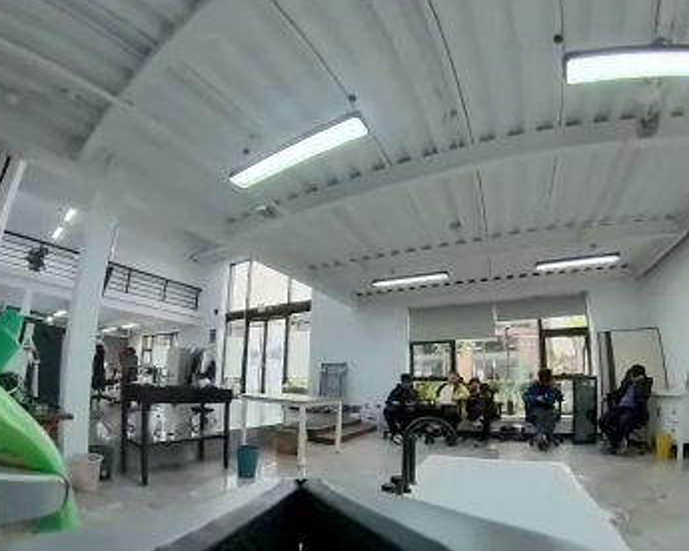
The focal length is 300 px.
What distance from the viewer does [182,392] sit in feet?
7.816

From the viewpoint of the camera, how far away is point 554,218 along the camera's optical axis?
11.723 feet

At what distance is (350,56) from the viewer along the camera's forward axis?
183.8 cm

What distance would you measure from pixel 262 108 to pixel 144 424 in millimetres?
2742

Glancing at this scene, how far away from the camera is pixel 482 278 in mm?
5483

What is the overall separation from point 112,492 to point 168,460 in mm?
1097

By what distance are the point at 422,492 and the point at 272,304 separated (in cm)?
542.7

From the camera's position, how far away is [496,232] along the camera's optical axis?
4.029 meters

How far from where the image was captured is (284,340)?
582.6 cm

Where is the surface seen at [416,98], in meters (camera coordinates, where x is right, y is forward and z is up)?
(0.547, 2.161, 1.309)

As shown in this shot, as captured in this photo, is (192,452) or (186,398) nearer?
(186,398)

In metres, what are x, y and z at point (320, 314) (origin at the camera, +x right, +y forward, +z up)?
(-0.502, 6.383, -0.820)

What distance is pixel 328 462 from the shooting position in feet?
10.586

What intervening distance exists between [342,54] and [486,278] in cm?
471.3

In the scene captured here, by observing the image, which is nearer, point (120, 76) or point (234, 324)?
point (120, 76)

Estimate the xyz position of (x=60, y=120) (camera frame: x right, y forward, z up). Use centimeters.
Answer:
(-230.5, 184.0, 146.5)

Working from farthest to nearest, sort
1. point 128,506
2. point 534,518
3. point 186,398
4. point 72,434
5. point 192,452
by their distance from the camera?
point 192,452 > point 186,398 > point 72,434 > point 128,506 > point 534,518

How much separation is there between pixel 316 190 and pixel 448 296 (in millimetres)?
3547

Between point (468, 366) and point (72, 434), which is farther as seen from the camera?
point (468, 366)

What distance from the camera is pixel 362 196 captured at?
117.59 inches

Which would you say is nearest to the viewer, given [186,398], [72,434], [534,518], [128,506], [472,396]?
[534,518]

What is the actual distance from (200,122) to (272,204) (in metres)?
0.996

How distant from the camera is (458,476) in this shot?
1204 millimetres
